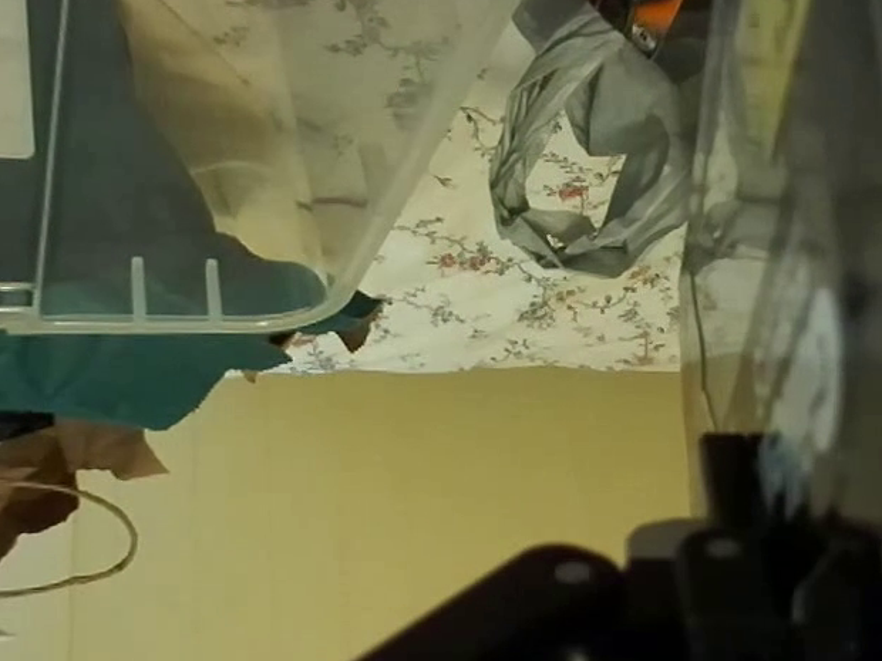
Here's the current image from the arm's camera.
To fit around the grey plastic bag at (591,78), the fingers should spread 10.6cm.
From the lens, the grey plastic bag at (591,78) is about 53.9cm away.
